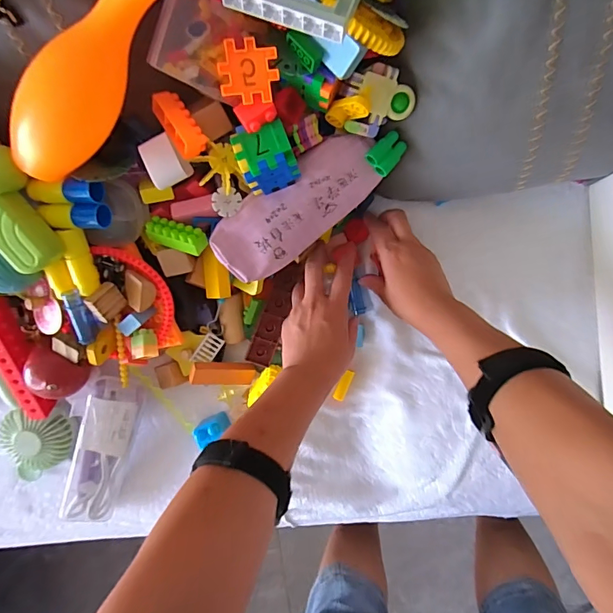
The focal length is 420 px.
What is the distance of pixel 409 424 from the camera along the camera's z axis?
53.7cm

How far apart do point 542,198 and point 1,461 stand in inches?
30.38

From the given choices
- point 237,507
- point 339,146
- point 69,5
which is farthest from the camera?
point 339,146

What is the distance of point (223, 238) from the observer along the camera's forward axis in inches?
16.26

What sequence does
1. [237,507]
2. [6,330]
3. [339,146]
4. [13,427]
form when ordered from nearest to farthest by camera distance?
[237,507] → [339,146] → [6,330] → [13,427]

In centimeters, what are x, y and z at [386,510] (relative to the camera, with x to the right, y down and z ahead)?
(10.5, 26.4, 56.6)

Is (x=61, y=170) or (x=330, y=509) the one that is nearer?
(x=61, y=170)

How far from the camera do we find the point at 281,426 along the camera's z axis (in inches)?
14.15

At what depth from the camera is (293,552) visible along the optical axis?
3.384ft

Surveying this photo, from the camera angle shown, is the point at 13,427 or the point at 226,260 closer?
the point at 226,260

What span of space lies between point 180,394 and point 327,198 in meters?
0.309

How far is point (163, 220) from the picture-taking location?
0.427 m

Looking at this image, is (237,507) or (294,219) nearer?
(237,507)

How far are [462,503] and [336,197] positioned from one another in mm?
420

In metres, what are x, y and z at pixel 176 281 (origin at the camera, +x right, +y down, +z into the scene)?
(-0.142, -0.029, 0.466)

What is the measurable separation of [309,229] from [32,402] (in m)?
0.381

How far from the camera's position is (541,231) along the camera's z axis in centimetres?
49.5

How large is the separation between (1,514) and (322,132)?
64.3 centimetres

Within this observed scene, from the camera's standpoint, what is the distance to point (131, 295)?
1.447 ft

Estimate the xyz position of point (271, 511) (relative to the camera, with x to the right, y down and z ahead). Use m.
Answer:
(-0.025, 0.147, 0.317)

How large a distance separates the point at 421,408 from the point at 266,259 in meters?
0.275

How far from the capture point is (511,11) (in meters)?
0.311

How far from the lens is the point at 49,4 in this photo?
0.320m
